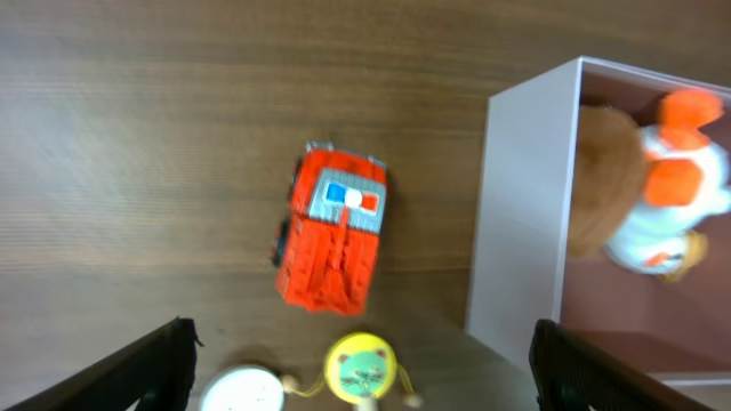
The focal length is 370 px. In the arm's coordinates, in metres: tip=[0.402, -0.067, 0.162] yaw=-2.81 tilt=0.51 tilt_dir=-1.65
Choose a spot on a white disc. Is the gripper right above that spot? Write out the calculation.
White disc: at (244, 389)
Going straight down, the gripper lands at: (321, 270)
Gap right in the picture ≈ -0.044 m
Gap up in the picture ≈ -0.085 m
Picture right, in the arm's axes = (cos(yaw), sin(yaw)) = (cos(-2.81), sin(-2.81)) = (-0.946, -0.326)
Picture up, in the arm's axes = (-sin(yaw), cos(yaw)) = (0.326, -0.946)
Move = gap right × picture right + gap up × picture up = -0.044 × (-0.946, -0.326) + (-0.085) × (0.326, -0.946) = (0.014, 0.095) m
Target = tip + move = (0.402, -0.067) + (0.014, 0.095) = (0.416, 0.028) m
Distance to move = √(0.014² + 0.095²) = 0.096 m
Lined up (within 0.02 m)? 0.096 ≥ 0.02, so no
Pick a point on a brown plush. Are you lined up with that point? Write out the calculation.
Brown plush: at (610, 164)
Going straight down, the gripper lands at: (321, 270)
Gap right in the picture ≈ 0.172 m
Gap up in the picture ≈ 0.060 m
Picture right, in the arm's axes = (cos(yaw), sin(yaw)) = (cos(-2.81), sin(-2.81)) = (-0.946, -0.326)
Picture up, in the arm's axes = (-sin(yaw), cos(yaw)) = (0.326, -0.946)
Move = gap right × picture right + gap up × picture up = 0.172 × (-0.946, -0.326) + 0.060 × (0.326, -0.946) = (-0.143, -0.113) m
Target = tip + move = (0.402, -0.067) + (-0.143, -0.113) = (0.259, -0.180) m
Distance to move = √((-0.143)² + (-0.113)²) = 0.182 m
Lined up (within 0.02 m)? 0.182 ≥ 0.02, so no
